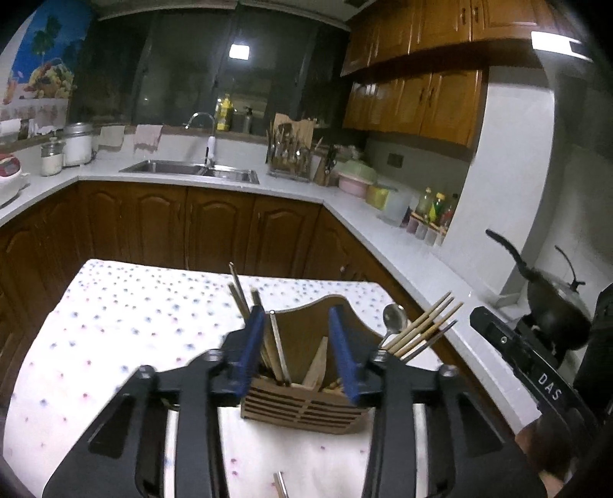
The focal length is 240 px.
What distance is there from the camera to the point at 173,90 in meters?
1.307

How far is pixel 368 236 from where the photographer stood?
2.793 feet

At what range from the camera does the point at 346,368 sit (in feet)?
0.265

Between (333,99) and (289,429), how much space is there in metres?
2.038

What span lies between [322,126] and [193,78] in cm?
109.9

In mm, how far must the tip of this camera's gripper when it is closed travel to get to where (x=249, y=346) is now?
46

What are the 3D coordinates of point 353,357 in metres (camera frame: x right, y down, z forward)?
(0.022, 0.040, 0.082)

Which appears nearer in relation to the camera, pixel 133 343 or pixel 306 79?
pixel 133 343

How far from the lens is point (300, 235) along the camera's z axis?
131.7 centimetres

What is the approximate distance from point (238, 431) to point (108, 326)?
27.5cm

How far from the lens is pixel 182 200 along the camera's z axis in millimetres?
1076

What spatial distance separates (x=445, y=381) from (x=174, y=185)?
122.0cm

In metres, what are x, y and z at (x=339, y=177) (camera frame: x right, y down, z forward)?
(0.318, -0.529, 1.621)

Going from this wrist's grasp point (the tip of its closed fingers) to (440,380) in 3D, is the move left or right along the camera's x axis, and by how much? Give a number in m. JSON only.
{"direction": "right", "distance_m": 0.053}

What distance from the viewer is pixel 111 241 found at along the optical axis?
3.472 feet

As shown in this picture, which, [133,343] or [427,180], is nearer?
[133,343]

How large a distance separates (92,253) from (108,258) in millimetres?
131

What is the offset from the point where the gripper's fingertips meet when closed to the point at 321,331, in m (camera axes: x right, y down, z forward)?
(0.029, 0.052, 0.114)

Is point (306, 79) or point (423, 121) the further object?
point (306, 79)

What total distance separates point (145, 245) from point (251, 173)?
789 mm

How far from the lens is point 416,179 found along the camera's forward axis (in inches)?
50.05

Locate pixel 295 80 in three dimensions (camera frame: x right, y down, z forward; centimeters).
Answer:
(-0.1, -133.2, 149.2)

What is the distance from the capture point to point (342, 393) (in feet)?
0.654

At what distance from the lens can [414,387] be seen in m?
0.066

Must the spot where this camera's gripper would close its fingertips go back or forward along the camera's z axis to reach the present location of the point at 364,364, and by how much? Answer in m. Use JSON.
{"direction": "back", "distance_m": 0.052}

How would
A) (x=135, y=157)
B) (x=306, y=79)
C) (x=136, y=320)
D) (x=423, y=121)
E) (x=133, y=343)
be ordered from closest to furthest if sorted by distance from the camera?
(x=133, y=343) → (x=136, y=320) → (x=423, y=121) → (x=135, y=157) → (x=306, y=79)

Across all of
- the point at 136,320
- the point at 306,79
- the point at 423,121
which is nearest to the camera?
the point at 136,320
